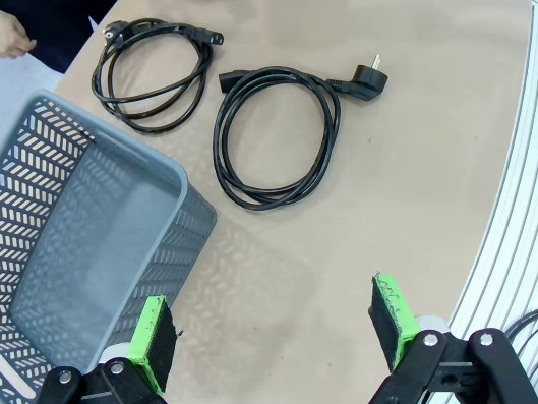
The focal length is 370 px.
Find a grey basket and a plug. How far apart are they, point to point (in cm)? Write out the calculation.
Grey basket: at (90, 224), depth ≈ 41.3 cm
Plug: at (367, 83), depth ≈ 38.3 cm
Difference across the image ≈ 36.3 cm
Depth difference = 41.3 - 38.3 = 3.0 cm
Distance = sqrt(difference across the image^2 + depth difference^2) = sqrt(36.3^2 + 3.0^2) = 36.4 cm
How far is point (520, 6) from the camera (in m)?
0.416
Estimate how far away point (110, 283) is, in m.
0.392
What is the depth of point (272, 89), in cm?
42.7
